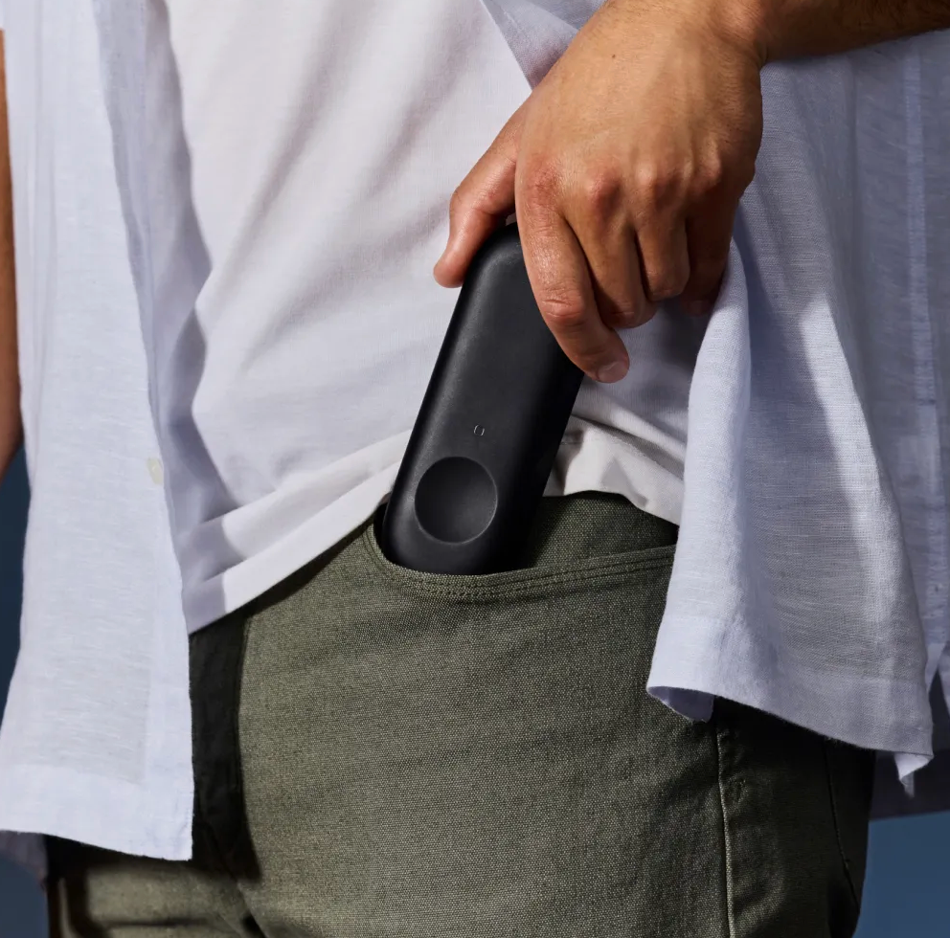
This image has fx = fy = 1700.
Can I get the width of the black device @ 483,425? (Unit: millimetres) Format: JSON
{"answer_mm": 55}
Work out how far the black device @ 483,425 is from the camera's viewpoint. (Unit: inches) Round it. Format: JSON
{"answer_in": 26}
